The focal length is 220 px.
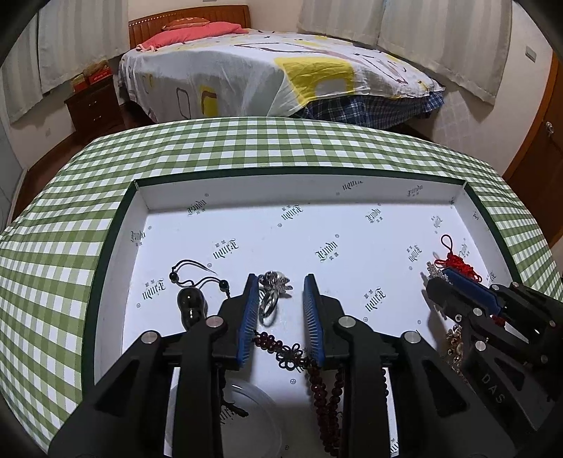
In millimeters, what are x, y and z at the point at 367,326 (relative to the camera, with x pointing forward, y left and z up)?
(73, -33, -38)

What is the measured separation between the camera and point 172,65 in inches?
19.47

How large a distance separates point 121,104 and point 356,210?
228.9 cm

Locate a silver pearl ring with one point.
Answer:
[271, 292]

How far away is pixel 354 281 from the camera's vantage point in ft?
0.46

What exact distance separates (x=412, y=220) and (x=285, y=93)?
267mm

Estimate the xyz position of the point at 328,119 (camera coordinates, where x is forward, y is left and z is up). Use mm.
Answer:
(430, -103, 239)

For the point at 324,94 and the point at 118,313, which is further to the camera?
the point at 324,94

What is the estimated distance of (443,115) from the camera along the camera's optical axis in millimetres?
1061

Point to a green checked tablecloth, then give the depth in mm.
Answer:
(246,141), 267 mm

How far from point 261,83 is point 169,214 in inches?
11.22

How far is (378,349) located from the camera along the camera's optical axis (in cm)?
6.0

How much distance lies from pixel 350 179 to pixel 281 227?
0.07 metres

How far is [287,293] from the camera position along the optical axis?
0.13 metres

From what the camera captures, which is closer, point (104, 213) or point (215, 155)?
point (104, 213)

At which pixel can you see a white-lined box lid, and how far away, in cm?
[139,197], 14.6 cm

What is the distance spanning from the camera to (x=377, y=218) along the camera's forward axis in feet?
0.57

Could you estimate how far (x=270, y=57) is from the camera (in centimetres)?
29.9

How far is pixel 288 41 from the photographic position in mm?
629

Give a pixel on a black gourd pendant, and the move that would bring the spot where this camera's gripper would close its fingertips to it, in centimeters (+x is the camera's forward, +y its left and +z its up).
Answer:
(190,307), offset (-2.1, 5.1, -1.0)

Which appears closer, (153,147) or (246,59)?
(153,147)

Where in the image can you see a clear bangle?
[246,419]
